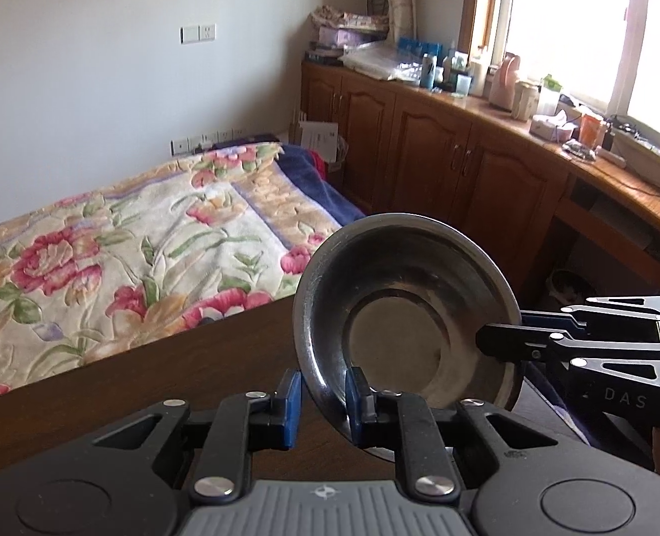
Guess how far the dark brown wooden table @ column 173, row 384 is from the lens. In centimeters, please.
Somewhere near 25.4 centimeters.

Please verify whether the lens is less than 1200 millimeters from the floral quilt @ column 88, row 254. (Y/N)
Y

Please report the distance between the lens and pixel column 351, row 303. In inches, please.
It's roughly 8.1 inches from the lens.

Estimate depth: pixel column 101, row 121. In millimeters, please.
It's about 1466 millimeters away.

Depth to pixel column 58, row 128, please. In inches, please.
Maybe 53.0 inches.

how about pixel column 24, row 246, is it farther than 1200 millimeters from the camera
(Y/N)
N

